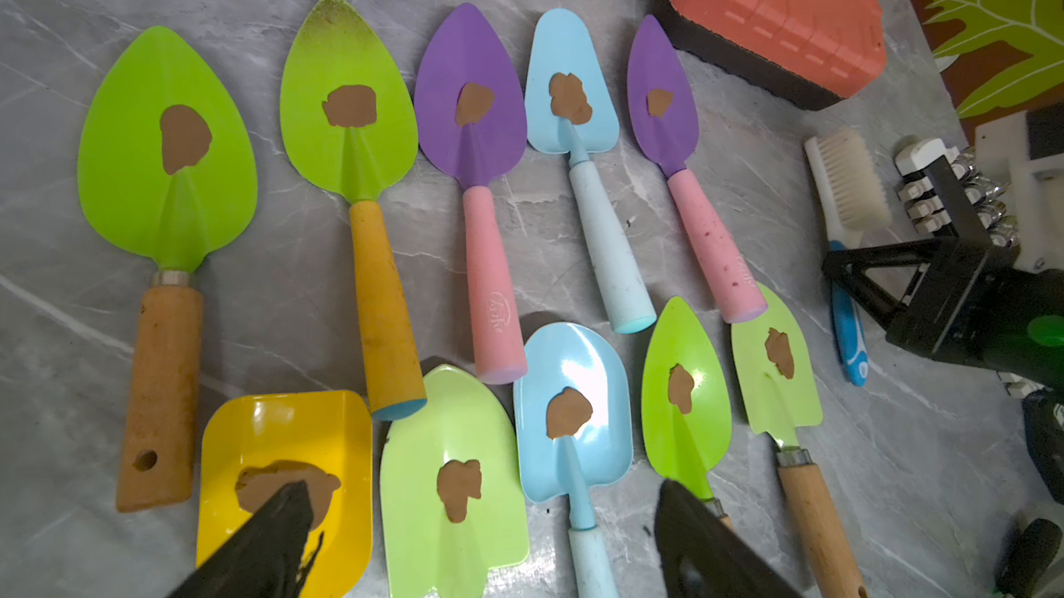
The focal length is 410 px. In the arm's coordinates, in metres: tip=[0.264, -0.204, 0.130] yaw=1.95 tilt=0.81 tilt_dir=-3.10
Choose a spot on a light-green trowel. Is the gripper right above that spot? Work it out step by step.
Light-green trowel: pixel (455, 547)
Going straight down, the gripper lands at: (406, 455)
Offset right in the picture ~ 0.027 m
Offset up in the picture ~ -0.041 m
Picture right, in the arm's axes = (cos(yaw), sin(yaw)) = (cos(1.95), sin(1.95)) = (-0.370, 0.929)
Picture up, in the arm's axes = (-sin(yaw), cos(yaw)) = (-0.929, -0.370)
Move = offset right * picture right + offset up * picture up = 0.027 * (-0.370, 0.929) + (-0.041) * (-0.929, -0.370) = (0.028, 0.040) m
New position = tip + move = (0.264, -0.204) + (0.028, 0.040) = (0.292, -0.164) m
Distance to move = sqrt(0.028**2 + 0.040**2) = 0.049 m
Lined up (within 0.02 m)? 0.049 >= 0.02, so no
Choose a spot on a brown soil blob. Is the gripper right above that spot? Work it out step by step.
Brown soil blob: pixel (457, 489)
Going straight down, the gripper lands at: (406, 455)
Offset right in the picture ~ 0.028 m
Offset up in the picture ~ -0.016 m
Picture right, in the arm's axes = (cos(yaw), sin(yaw)) = (cos(1.95), sin(1.95)) = (-0.370, 0.929)
Picture up, in the arm's axes = (-sin(yaw), cos(yaw)) = (-0.929, -0.370)
Move = offset right * picture right + offset up * picture up = 0.028 * (-0.370, 0.929) + (-0.016) * (-0.929, -0.370) = (0.005, 0.032) m
New position = tip + move = (0.264, -0.204) + (0.005, 0.032) = (0.269, -0.172) m
Distance to move = sqrt(0.005**2 + 0.032**2) = 0.032 m
Lined up (within 0.02 m)? 0.032 >= 0.02, so no
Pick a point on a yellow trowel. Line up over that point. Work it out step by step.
Yellow trowel: pixel (283, 440)
Going straight down, the gripper lands at: (406, 455)
Offset right in the picture ~ -0.054 m
Offset up in the picture ~ 0.008 m
Picture right, in the arm's axes = (cos(yaw), sin(yaw)) = (cos(1.95), sin(1.95)) = (-0.370, 0.929)
Picture up, in the arm's axes = (-sin(yaw), cos(yaw)) = (-0.929, -0.370)
Move = offset right * picture right + offset up * picture up = -0.054 * (-0.370, 0.929) + 0.008 * (-0.929, -0.370) = (0.013, -0.053) m
New position = tip + move = (0.264, -0.204) + (0.013, -0.053) = (0.277, -0.257) m
Distance to move = sqrt(0.013**2 + (-0.053)**2) = 0.055 m
Lined up already (within 0.02 m)? 0.055 >= 0.02, so no
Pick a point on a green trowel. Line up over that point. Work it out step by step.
Green trowel: pixel (684, 396)
Going straight down, the gripper lands at: (406, 455)
Offset right in the picture ~ 0.174 m
Offset up in the picture ~ 0.025 m
Picture right, in the arm's axes = (cos(yaw), sin(yaw)) = (cos(1.95), sin(1.95)) = (-0.370, 0.929)
Picture up, in the arm's axes = (-sin(yaw), cos(yaw)) = (-0.929, -0.370)
Move = offset right * picture right + offset up * picture up = 0.174 * (-0.370, 0.929) + 0.025 * (-0.929, -0.370) = (-0.088, 0.152) m
New position = tip + move = (0.264, -0.204) + (-0.088, 0.152) = (0.176, -0.052) m
Distance to move = sqrt((-0.088)**2 + 0.152**2) = 0.176 m
Lined up already (within 0.02 m)? 0.176 >= 0.02, so no
